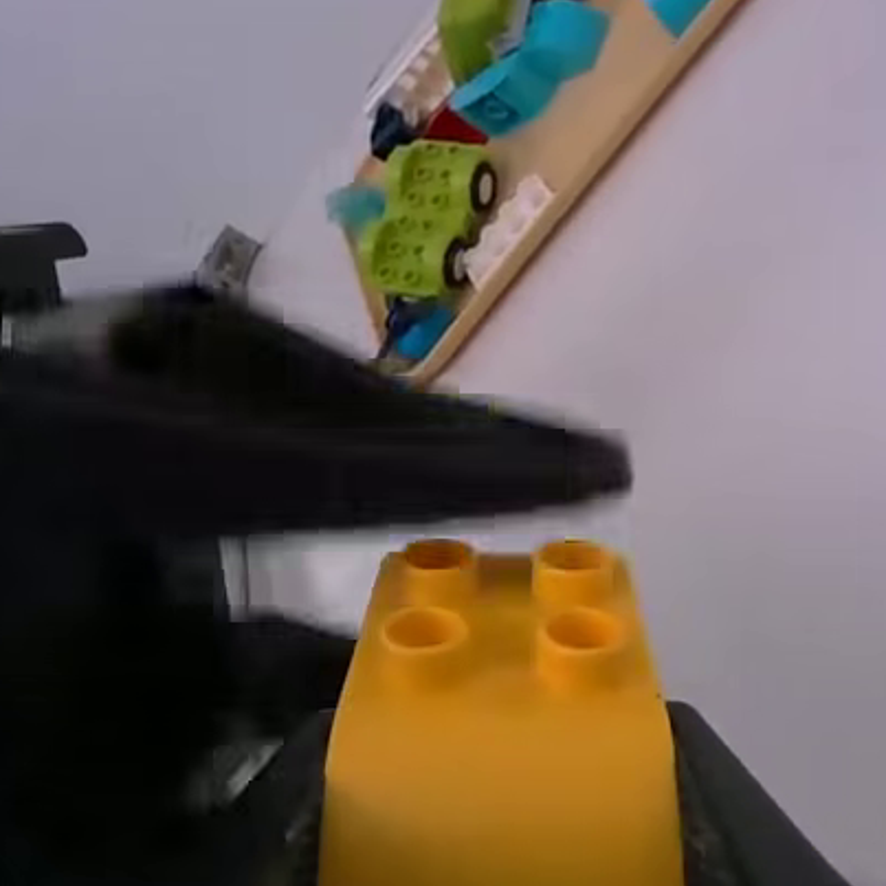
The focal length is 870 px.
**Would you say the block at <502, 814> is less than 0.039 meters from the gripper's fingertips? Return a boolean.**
true

